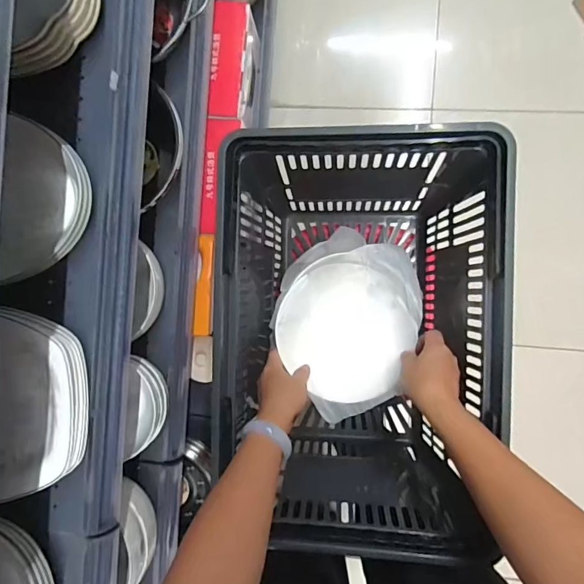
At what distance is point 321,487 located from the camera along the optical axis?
586mm

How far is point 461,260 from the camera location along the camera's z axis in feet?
1.85

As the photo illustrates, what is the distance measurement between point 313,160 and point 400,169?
4.30 inches

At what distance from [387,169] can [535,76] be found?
60.41 inches

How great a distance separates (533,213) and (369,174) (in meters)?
1.17

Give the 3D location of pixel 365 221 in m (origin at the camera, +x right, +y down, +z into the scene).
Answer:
(0.118, -0.113, 0.721)

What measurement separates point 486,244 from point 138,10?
496 millimetres

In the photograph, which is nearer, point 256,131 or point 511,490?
point 511,490

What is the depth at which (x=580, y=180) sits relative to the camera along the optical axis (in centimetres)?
132.1

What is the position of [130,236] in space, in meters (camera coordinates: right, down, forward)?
(-0.204, -0.069, 0.554)

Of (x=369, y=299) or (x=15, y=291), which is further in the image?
(x=369, y=299)

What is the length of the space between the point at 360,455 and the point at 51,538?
1.382ft

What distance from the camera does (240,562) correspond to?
35.7cm

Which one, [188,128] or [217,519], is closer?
[217,519]

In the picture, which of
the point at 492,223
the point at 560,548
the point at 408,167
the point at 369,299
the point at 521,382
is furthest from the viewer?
the point at 521,382

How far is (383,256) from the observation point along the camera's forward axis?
0.59 metres

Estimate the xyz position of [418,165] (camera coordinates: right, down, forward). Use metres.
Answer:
(0.154, -0.154, 0.548)

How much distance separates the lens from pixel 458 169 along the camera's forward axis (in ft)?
2.00

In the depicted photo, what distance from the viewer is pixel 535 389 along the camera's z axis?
140.1cm

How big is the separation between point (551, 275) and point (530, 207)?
0.23 meters

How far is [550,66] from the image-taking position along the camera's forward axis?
1646 mm

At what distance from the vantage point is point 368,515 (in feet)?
1.75

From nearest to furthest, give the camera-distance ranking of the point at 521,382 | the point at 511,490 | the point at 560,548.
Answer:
the point at 560,548
the point at 511,490
the point at 521,382
